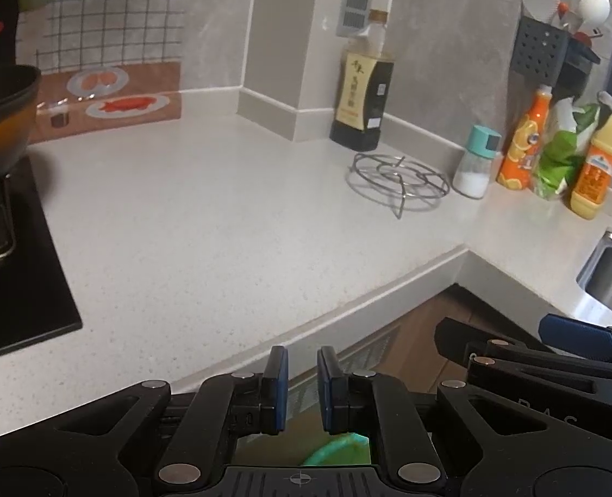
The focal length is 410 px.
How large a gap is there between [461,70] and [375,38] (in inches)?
6.45

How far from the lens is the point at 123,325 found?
0.978 feet

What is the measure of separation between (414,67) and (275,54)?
267 millimetres

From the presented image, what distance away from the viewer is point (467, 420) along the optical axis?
0.07 metres

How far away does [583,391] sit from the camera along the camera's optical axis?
0.321 ft

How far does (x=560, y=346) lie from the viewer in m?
0.19

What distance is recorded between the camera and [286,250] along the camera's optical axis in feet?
1.39

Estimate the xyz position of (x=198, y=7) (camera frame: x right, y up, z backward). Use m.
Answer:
(-0.201, 0.459, -0.659)

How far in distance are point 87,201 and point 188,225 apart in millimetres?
143

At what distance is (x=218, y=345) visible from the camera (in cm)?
30.1

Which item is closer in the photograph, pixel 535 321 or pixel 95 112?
pixel 535 321

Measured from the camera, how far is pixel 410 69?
2.369 feet

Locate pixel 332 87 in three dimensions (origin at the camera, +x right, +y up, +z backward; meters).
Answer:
(0.050, 0.304, -0.728)

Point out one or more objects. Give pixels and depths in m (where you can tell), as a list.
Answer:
- wire trivet (398, 179)
- white countertop (200, 225): 0.440 m
- salt shaker (477, 163): 0.613 m
- dark sauce bottle (363, 95): 0.676 m

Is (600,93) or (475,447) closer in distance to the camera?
(475,447)

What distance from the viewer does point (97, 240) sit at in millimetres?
386

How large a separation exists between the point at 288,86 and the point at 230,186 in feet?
0.95

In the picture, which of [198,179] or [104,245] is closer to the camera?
[104,245]
